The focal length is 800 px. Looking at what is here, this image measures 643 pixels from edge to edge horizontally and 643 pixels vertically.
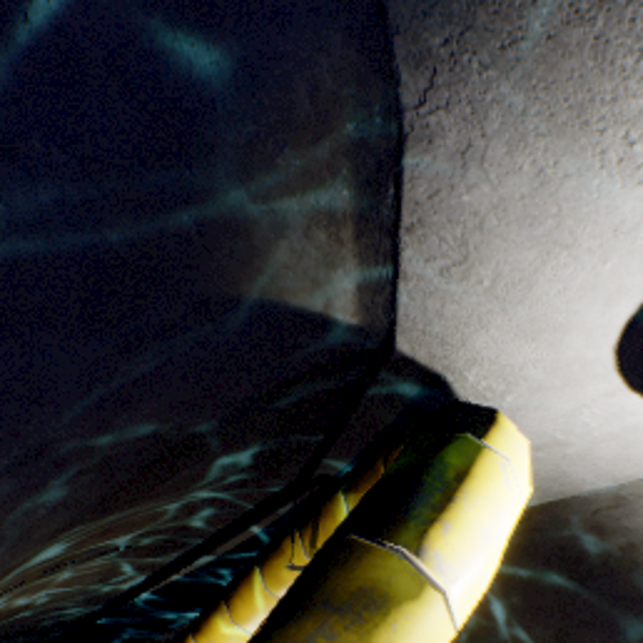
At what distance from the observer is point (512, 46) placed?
1.87 m

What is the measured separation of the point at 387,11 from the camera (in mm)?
1831

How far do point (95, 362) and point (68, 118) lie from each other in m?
0.80

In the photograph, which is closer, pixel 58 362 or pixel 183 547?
pixel 58 362

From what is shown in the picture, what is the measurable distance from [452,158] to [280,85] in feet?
1.49

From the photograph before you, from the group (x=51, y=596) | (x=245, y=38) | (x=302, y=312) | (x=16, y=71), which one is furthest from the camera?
(x=51, y=596)

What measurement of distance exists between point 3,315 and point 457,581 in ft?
4.40

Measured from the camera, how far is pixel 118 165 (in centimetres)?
203

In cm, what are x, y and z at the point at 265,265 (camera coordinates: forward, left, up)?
(251, 16, 14)

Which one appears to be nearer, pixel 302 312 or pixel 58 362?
pixel 58 362

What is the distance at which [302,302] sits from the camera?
271 centimetres

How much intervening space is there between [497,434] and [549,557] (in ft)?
7.50

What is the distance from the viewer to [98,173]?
79.6 inches

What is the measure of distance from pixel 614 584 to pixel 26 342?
3466 mm

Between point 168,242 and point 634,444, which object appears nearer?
point 168,242

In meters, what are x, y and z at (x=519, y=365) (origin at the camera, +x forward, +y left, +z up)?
(2.87, -0.72, -0.17)

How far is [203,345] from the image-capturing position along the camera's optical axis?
8.81 ft

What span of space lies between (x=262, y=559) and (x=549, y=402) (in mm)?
1955

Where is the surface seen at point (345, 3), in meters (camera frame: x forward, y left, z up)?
(1.93, -0.06, 0.66)

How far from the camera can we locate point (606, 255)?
2.38 metres

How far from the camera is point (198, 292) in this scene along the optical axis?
2.49m

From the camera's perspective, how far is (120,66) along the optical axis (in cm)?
187

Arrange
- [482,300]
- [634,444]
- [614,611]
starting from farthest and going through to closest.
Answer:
[614,611], [634,444], [482,300]
